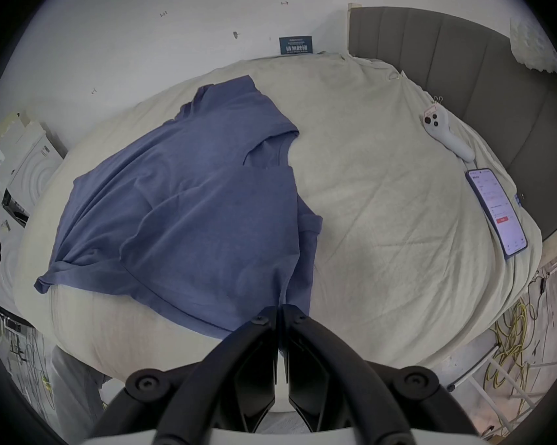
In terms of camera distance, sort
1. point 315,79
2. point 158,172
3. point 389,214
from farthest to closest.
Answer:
point 315,79 > point 158,172 > point 389,214

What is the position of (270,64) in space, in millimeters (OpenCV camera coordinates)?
(-37, -639, 577)

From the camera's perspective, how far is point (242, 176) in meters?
0.221

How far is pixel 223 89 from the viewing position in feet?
1.173

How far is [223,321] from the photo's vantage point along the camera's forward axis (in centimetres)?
15.5

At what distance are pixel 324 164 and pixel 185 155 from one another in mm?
228

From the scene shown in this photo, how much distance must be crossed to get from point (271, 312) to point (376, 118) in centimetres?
35.6

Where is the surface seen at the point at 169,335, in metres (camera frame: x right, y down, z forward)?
(-0.121, 0.122, 0.157)

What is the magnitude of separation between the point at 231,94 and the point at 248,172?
27.7 centimetres

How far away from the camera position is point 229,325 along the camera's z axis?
0.500 feet

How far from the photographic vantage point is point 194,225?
19.7 centimetres

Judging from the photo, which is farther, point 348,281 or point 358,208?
point 358,208

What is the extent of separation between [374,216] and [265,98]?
0.328m

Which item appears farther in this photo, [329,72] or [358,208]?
[329,72]

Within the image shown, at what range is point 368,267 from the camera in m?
0.168

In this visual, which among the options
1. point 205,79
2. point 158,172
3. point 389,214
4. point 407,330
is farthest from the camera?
point 205,79

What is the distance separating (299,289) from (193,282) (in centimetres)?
10.7

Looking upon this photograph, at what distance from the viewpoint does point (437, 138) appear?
0.793 ft

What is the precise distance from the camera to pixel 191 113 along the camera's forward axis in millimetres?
351

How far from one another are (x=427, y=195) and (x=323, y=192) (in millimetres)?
147

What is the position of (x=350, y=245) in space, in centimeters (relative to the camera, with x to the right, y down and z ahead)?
(7.4, 2.4, 18.1)

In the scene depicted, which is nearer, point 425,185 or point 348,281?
point 348,281

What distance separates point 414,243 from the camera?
0.170 m
